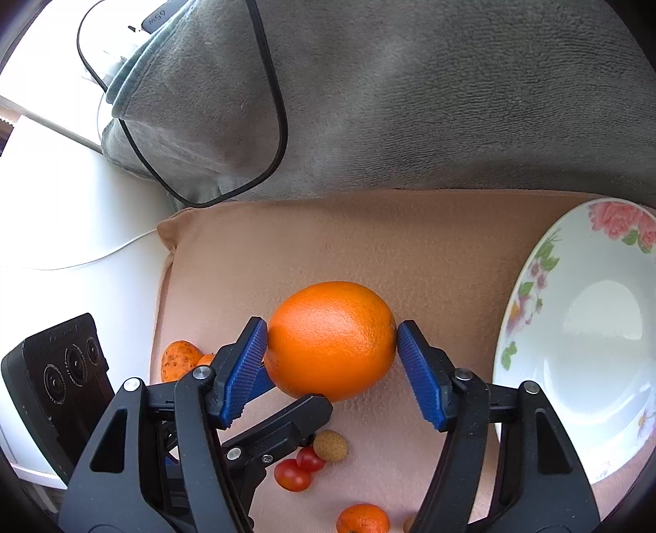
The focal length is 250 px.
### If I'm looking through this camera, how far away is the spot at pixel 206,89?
about 10.3 cm

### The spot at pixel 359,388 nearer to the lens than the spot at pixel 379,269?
yes

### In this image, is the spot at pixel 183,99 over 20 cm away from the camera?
no

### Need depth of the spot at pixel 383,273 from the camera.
about 18.0 cm

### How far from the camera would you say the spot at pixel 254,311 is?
about 24.2 cm

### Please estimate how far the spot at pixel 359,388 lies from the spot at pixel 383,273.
about 9.2 cm

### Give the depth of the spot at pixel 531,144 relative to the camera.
about 7.7 cm

